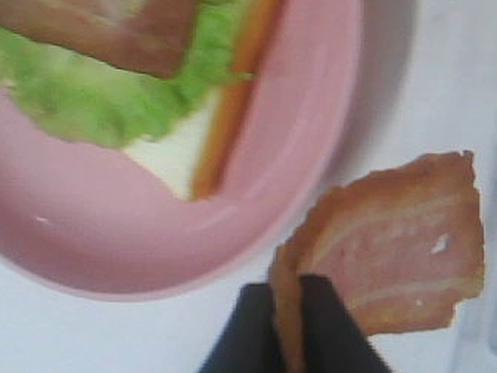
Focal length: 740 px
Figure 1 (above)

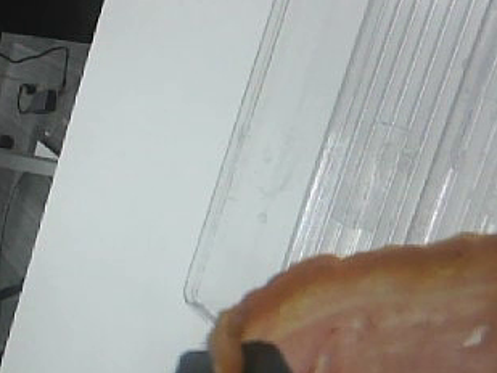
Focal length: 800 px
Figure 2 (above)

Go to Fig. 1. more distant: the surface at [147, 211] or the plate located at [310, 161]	The surface at [147, 211].
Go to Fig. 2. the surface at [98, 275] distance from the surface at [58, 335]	2.9 in.
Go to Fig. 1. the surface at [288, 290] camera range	4.4 in.
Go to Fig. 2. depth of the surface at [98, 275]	22.5 in.
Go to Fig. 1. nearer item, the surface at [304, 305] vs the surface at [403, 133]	The surface at [304, 305].
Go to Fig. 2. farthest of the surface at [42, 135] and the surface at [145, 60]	The surface at [42, 135].
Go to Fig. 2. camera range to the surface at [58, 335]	24.0 in.
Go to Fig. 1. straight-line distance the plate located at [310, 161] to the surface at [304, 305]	5.4 in.
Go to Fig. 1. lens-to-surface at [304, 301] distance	4.3 in.
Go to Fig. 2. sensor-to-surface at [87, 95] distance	25.3 in.
